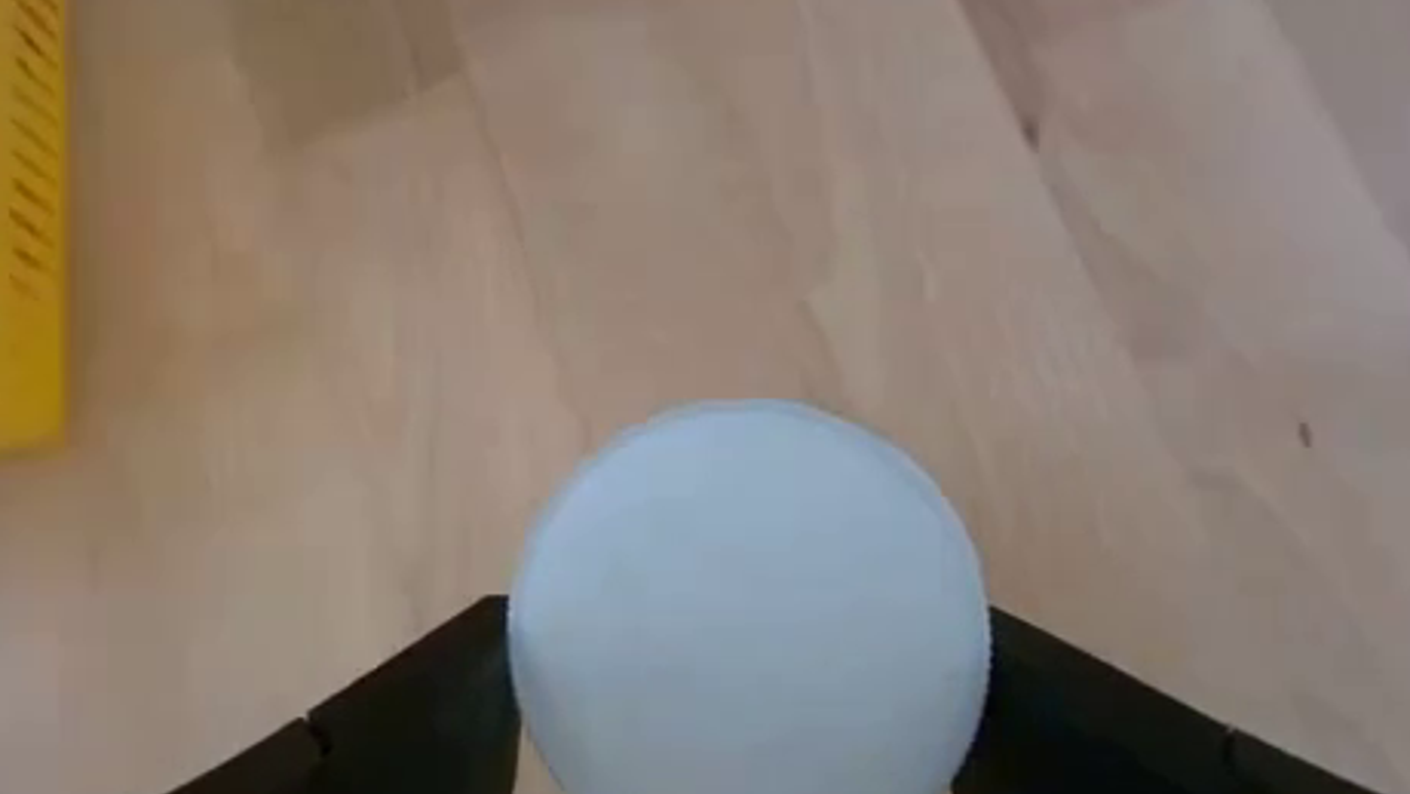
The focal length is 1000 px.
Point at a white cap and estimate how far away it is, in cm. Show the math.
Pixel: (752, 642)
Edge pixels: (510, 642), (988, 642)
Span in the image = 988 - 510 = 478 px
Real span ≈ 4.3 cm
Depth = focal length · real span / span in the image = 1000 · 4.3 / 478 = 9.0 cm
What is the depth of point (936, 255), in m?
0.177
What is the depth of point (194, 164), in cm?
21.1
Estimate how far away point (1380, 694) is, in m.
0.152
